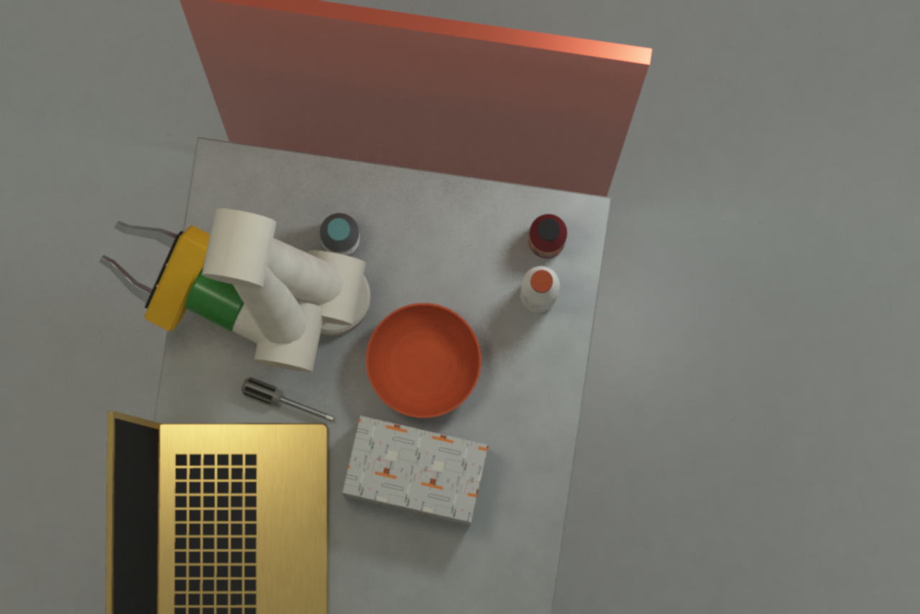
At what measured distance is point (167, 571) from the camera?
5.111 metres

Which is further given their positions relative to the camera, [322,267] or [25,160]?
[25,160]

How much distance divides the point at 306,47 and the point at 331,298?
33.5cm

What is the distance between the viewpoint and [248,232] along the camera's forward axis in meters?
4.769

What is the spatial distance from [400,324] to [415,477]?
218 mm

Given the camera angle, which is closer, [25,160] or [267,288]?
[267,288]

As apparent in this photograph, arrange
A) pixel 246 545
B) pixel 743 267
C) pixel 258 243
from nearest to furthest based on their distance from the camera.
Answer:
1. pixel 258 243
2. pixel 246 545
3. pixel 743 267

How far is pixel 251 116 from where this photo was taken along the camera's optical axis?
5.614 m

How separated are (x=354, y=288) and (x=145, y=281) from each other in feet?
3.708

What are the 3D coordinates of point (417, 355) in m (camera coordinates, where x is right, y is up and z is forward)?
(-0.058, -0.067, 5.155)

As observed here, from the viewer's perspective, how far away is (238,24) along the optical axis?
4863mm

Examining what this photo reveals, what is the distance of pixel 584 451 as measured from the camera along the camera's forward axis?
606.9 centimetres

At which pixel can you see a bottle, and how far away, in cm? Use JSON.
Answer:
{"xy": [547, 236], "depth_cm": 506.5}

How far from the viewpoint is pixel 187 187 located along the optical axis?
6113mm

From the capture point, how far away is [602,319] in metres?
6.094

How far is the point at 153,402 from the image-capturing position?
19.927 ft

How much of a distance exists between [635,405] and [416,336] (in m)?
0.990

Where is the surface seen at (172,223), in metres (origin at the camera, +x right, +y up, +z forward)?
(-0.467, 0.136, 6.106)
